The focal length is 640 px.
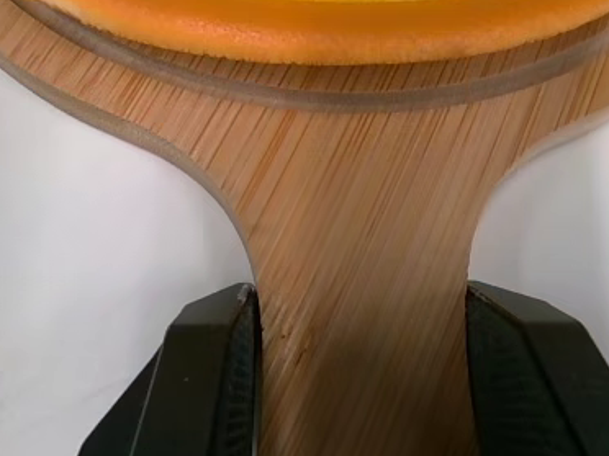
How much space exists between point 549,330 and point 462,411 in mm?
22

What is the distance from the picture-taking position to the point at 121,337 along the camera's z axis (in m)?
0.102

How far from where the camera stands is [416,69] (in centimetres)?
10.2

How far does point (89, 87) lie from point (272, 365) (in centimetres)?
5.4

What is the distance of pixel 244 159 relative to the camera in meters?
0.100

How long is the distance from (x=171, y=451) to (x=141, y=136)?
0.060 meters

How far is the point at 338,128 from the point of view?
3.99 inches

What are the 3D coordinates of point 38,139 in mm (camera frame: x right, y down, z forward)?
(-47, -16, 114)

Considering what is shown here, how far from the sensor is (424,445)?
88 millimetres

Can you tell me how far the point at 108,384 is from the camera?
0.099 meters

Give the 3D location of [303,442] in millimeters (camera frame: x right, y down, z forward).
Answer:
(0, 30, 88)

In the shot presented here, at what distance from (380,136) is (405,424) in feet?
0.144

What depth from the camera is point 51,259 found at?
0.105 meters

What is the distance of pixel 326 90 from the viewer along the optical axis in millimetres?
101

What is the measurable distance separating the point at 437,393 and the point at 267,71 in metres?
0.055

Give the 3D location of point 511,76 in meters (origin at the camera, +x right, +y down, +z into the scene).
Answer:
(0.034, -0.025, 0.104)

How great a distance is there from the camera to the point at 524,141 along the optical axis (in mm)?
102

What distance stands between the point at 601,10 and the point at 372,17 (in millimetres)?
37
